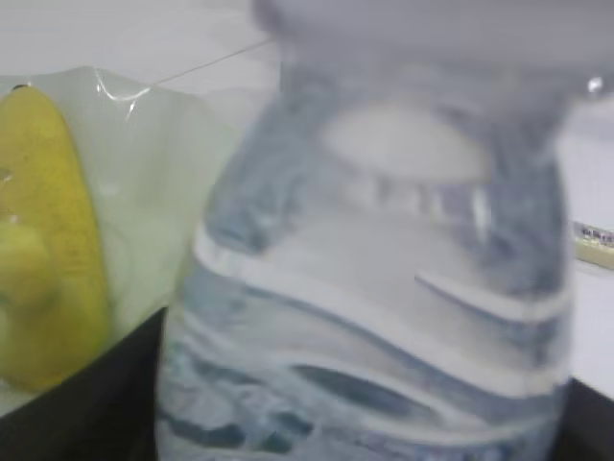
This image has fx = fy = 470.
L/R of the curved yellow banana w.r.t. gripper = left
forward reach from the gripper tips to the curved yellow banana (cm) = 2
